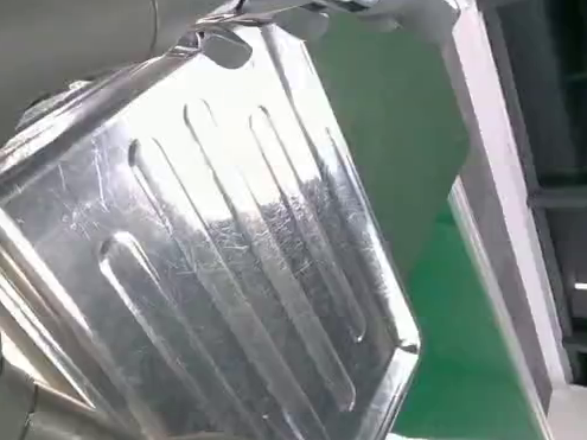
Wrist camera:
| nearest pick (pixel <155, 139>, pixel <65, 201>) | pixel <65, 201> |
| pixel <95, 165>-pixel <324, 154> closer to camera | pixel <95, 165> |
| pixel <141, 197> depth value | 237 mm |
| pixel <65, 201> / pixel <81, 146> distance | 25 mm |
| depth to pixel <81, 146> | 210 mm |
